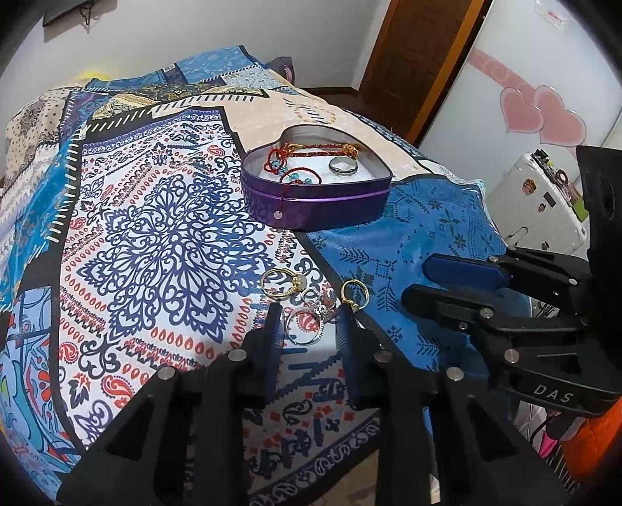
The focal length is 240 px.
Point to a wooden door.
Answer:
(412, 50)

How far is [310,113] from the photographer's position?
25.4 cm

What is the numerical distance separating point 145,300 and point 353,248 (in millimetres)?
126

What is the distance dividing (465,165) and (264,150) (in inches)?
44.38

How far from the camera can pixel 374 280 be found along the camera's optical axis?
141 mm

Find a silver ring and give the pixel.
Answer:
[343,166]

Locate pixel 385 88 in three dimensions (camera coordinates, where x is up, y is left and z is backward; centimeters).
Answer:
(131.9, -59.8, -155.6)

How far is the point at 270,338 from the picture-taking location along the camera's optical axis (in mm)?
88

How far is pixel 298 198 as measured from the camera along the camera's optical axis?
0.442 feet

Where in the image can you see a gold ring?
(281,283)

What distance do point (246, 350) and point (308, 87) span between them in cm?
201.6

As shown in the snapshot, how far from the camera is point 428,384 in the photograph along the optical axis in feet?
0.211

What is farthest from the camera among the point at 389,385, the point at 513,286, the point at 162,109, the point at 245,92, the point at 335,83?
the point at 335,83

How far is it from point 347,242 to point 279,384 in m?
0.095

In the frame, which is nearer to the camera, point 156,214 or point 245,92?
point 156,214

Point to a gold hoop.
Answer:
(354, 293)

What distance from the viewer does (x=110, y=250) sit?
0.114m

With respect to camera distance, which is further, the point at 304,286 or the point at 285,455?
the point at 304,286

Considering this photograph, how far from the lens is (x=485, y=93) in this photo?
0.648m

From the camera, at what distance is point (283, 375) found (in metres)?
0.101

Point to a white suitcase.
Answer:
(540, 199)

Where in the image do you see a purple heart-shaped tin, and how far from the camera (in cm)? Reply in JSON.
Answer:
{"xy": [319, 201], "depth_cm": 13.6}

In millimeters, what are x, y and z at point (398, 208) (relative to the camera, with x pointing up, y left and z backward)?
(32, -65, -170)
